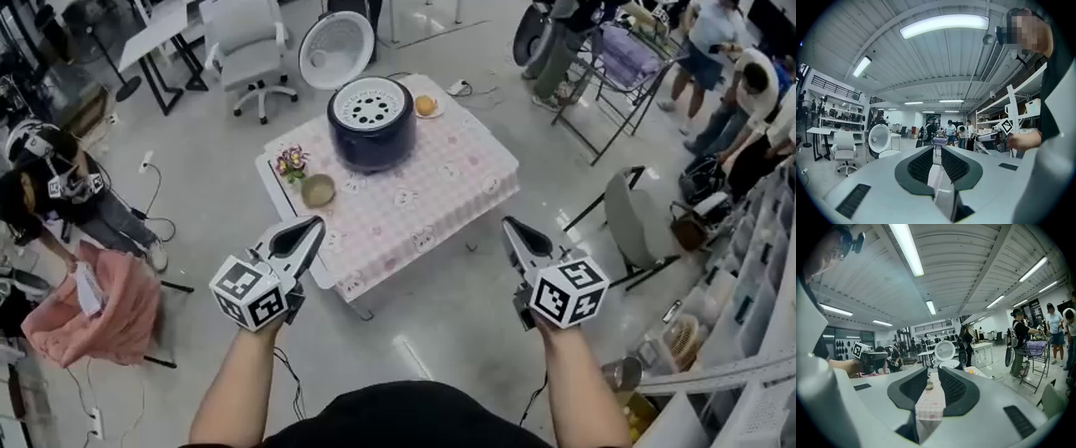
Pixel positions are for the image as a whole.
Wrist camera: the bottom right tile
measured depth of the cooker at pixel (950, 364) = 0.7 metres
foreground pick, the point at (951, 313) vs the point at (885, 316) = the point at (885, 316)
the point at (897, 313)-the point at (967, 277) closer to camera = the point at (967, 277)
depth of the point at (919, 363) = 3.6 metres
